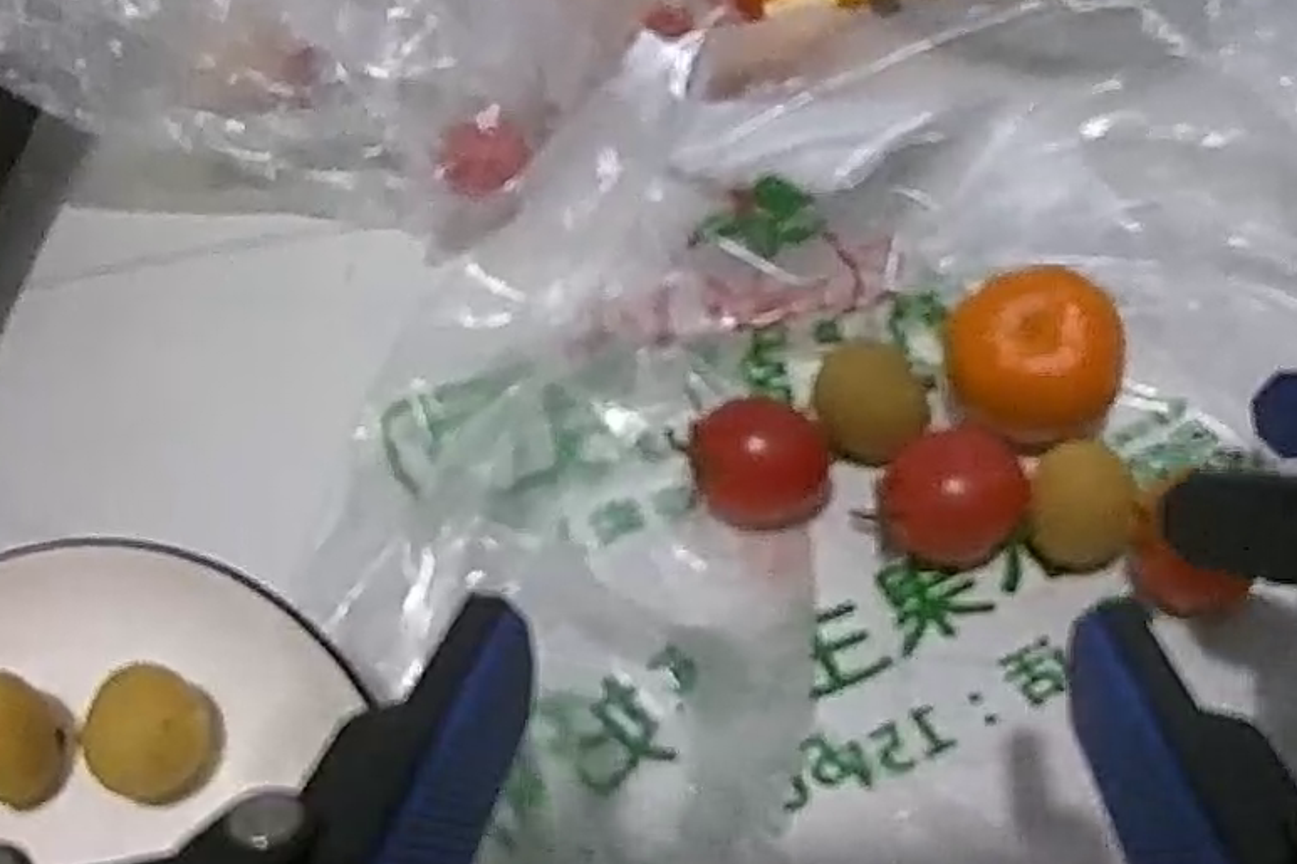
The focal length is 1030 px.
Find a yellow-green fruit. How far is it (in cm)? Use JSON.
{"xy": [1081, 492], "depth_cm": 19.4}
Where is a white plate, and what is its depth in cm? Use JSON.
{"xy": [56, 613], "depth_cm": 16.6}
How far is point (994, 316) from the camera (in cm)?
22.0
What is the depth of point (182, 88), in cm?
29.2
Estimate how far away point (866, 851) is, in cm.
16.1
